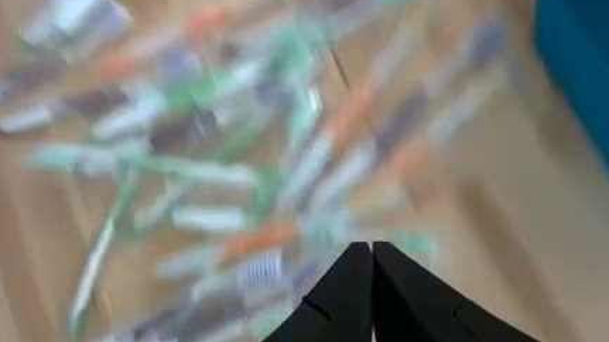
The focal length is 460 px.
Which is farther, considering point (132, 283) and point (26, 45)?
point (26, 45)

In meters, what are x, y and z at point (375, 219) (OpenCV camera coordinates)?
(0.045, 0.031, 0.289)

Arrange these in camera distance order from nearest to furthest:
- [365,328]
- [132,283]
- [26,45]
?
[365,328] → [132,283] → [26,45]

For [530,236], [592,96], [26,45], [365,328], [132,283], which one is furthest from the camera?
[26,45]

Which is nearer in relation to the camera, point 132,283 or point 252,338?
point 252,338

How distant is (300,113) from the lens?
316mm

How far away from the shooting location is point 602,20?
283mm

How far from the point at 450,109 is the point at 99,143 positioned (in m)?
0.253

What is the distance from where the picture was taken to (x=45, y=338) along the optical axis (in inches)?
12.96

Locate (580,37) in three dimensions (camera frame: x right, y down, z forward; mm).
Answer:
(139, -68, 225)

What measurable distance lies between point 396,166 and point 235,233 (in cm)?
11.4

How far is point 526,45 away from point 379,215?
14.7 centimetres

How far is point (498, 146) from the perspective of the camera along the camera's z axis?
0.284 meters

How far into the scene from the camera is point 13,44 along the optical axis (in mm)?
402

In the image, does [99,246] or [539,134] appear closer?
[539,134]

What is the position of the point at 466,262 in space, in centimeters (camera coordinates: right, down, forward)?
(9.9, 5.6, 27.2)

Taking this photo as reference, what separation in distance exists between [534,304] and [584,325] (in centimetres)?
2.9

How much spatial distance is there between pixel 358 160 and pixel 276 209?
6.2 centimetres

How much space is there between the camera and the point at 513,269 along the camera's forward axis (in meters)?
0.265

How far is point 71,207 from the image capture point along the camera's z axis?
0.350 meters

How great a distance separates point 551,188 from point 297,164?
0.526 feet

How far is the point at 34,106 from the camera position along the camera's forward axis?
380mm

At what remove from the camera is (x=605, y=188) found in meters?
0.262
